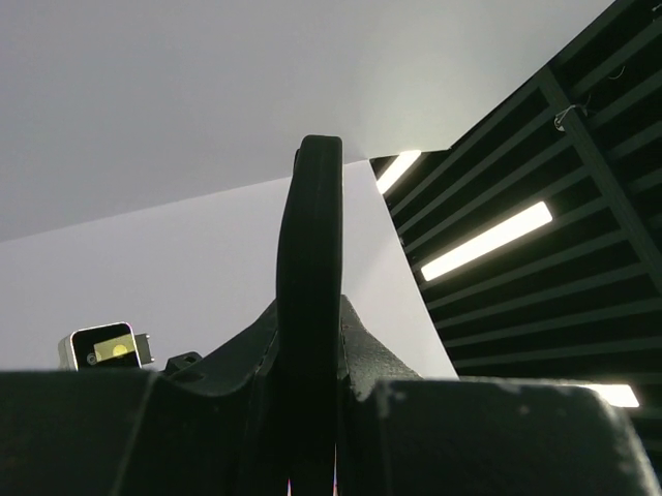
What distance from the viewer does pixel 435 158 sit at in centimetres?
258.1

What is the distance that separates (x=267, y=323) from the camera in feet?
0.350

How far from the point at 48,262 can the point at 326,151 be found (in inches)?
34.10

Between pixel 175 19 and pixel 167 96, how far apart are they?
5.06 inches

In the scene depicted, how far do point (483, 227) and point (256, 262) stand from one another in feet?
6.246

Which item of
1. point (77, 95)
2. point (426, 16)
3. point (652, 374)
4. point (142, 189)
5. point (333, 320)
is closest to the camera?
point (333, 320)

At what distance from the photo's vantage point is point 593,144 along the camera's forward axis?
1678 mm

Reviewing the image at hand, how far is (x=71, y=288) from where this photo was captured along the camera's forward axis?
767 millimetres

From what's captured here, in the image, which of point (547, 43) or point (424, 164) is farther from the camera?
point (424, 164)

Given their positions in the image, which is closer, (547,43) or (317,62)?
(317,62)

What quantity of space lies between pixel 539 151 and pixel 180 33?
2.027 m

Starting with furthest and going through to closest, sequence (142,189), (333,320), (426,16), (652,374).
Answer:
(652,374)
(142,189)
(426,16)
(333,320)

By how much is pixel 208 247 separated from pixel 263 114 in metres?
0.327

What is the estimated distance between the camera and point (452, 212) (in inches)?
105.86

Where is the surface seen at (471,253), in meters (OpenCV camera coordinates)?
(0.877, 0.005, 2.505)

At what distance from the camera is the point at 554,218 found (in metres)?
1.938

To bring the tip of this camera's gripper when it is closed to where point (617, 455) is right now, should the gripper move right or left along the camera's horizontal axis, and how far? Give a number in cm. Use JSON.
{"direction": "right", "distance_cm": 2.6}

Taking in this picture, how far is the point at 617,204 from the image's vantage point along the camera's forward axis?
164.1 centimetres

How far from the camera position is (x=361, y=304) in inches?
37.45

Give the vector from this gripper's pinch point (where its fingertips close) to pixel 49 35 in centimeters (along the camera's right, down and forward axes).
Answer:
(-28.3, -24.1, 26.5)

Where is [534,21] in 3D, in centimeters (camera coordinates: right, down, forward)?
(35.2, -39.8, 69.0)

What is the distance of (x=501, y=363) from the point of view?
2.662 meters

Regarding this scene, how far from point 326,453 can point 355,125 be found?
0.820m

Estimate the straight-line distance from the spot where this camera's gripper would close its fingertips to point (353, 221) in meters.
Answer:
0.874

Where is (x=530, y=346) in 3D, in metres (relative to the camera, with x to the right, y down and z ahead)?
(1.212, 0.566, 2.432)

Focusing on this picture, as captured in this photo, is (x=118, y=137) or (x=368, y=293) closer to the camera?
(x=118, y=137)

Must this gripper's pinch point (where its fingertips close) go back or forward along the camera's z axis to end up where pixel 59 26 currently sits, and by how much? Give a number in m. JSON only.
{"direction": "forward", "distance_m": 0.259}
